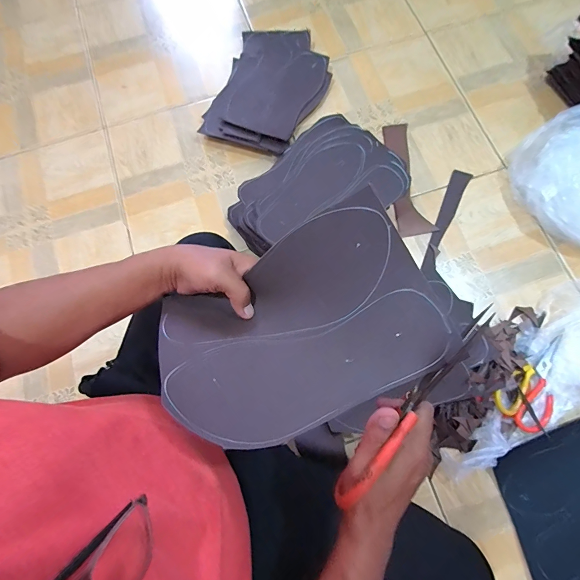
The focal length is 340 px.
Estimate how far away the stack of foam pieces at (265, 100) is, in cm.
77.8
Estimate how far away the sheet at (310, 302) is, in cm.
32.6
